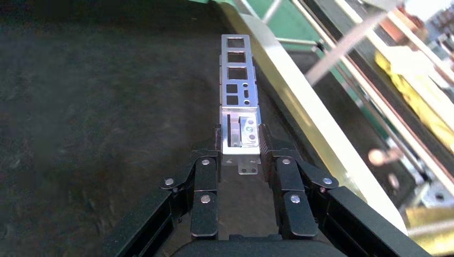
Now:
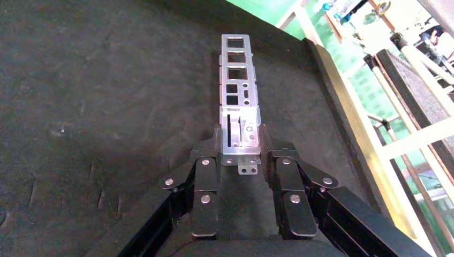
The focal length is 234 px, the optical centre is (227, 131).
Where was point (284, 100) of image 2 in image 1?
[198, 71]
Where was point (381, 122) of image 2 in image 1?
[316, 46]
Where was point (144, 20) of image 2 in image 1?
[44, 46]
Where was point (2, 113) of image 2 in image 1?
out of view
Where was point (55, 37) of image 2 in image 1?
out of view
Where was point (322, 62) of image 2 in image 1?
[228, 21]
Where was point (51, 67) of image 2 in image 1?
out of view
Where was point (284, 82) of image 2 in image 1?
[195, 54]
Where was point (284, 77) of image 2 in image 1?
[194, 49]
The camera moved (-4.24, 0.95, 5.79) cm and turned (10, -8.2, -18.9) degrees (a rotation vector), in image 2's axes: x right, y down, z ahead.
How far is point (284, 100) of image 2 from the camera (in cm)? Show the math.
Match in image 1: (198, 71)
Lens distortion: small
Without the rotation = (198, 71) rotated by (-10, 8.2, 18.9) degrees = (245, 112)
Parallax in x = 245 - 284 = -39 px
Pixels from centre = 245 - 227 = 18 px
Depth = (focal length * move right - pixels from centre * move ahead) / parallax = (234 * (-4.24) - 18 * 5.79) / (-39) = (-992.16 - 104.22) / (-39) = -1096.38 / (-39) = 28.1 cm
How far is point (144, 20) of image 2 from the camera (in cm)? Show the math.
Match in image 1: (44, 46)
Lens distortion: small
Without the rotation = (44, 46) rotated by (-10, 8.2, 18.9) degrees = (126, 53)
Parallax in y = 53 - 20 = 33 px
Pixels from centre = 53 - 131 = -78 px
Depth = (focal length * move down - pixels from centre * move ahead) / parallax = (234 * 0.95 - (-78) * 5.79) / 33 = (222.3 - (-451.62)) / 33 = 673.92 / 33 = 20.4 cm
